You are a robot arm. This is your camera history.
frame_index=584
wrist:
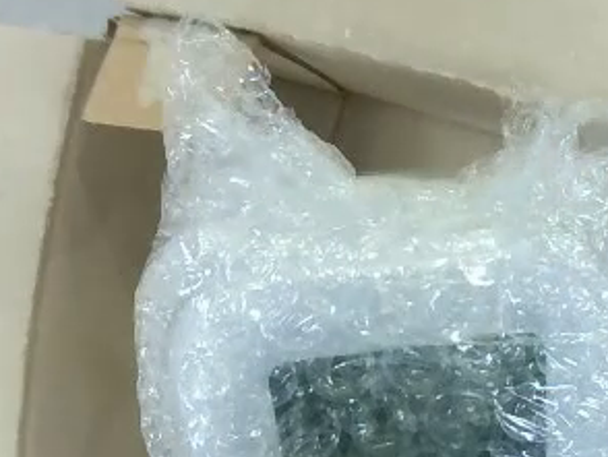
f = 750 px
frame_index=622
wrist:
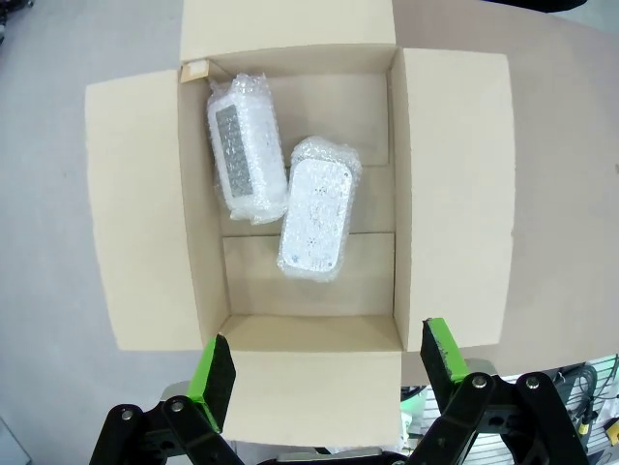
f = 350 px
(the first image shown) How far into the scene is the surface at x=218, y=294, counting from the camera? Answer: 9.9 centimetres.
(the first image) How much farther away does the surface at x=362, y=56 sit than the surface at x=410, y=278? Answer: Around 4.6 centimetres, I think.
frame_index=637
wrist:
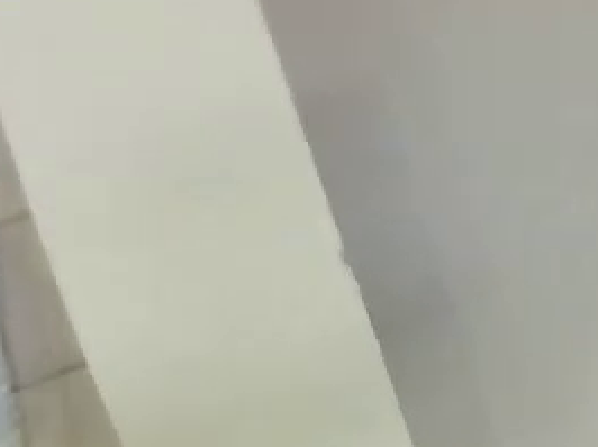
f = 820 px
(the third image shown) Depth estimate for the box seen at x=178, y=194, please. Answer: About 33.8 centimetres from the camera.
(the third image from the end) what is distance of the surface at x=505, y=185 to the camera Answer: 10.3 centimetres or so.
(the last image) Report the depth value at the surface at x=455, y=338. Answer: Depth: 45.6 centimetres.
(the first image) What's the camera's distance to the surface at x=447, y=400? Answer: Maybe 10.1 centimetres.
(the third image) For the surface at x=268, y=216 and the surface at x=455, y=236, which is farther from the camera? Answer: My answer is the surface at x=455, y=236.
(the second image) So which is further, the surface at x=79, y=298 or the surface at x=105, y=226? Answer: Probably the surface at x=79, y=298.
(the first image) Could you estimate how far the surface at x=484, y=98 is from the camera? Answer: Looks like 15.1 centimetres.
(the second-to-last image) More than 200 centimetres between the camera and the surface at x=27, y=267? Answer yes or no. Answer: No.
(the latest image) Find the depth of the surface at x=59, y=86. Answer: Roughly 33.5 centimetres.
